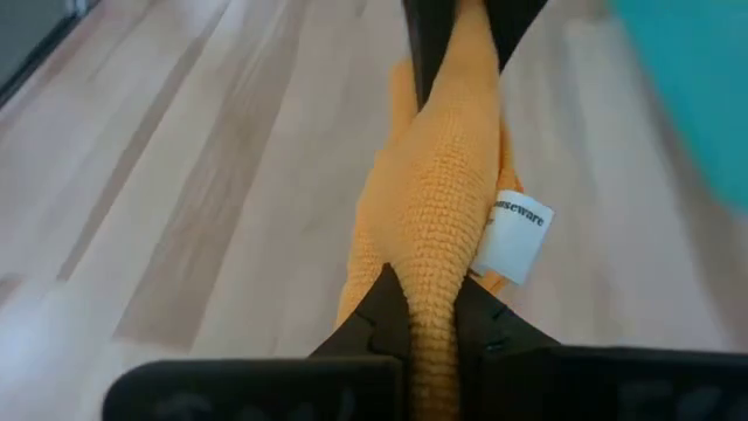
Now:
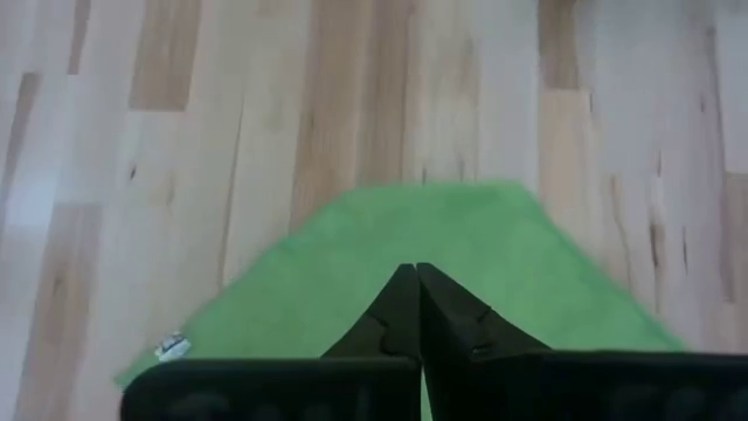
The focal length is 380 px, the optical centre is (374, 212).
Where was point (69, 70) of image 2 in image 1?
[56, 274]
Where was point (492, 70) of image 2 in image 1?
[642, 319]
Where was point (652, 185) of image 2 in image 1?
out of view
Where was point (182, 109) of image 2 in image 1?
[186, 343]
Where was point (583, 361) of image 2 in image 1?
on the gripper
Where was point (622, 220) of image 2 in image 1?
out of view
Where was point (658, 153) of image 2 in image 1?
out of view
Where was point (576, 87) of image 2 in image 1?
out of view
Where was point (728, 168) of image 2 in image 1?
out of view
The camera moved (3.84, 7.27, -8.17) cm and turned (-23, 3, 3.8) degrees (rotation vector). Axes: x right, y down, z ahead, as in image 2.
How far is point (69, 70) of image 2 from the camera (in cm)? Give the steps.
In image 1: (56, 274)
Lens distortion: small
Without the rotation = (56, 274) rotated by (23, -3, -3.8) degrees = (19, 142)
Disparity in y = 142 − 70 = 72 px
Pixels from centre = 142 − 212 = -70 px
Depth = (focal length × move down − pixels from centre × move ahead) ÷ disparity = (380 × 7.27 − (-70) × (-8.17)) ÷ 72 = (2762.6 − 571.9) ÷ 72 = 2190.7 ÷ 72 = 30.4 cm
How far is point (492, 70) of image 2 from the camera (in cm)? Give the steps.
In image 1: (642, 319)
Lens distortion: small
Without the rotation = (642, 319) rotated by (23, -3, -3.8) degrees = (609, 146)
Disparity in x = 609 − 492 = 117 px
Pixels from centre = 609 − 374 = 235 px
Depth = (focal length × move right − pixels from centre × move ahead) ÷ disparity = (380 × 3.84 − 235 × (-8.17)) ÷ 117 = (1459.2 − (-1919.95)) ÷ 117 = 3379.15 ÷ 117 = 28.9 cm
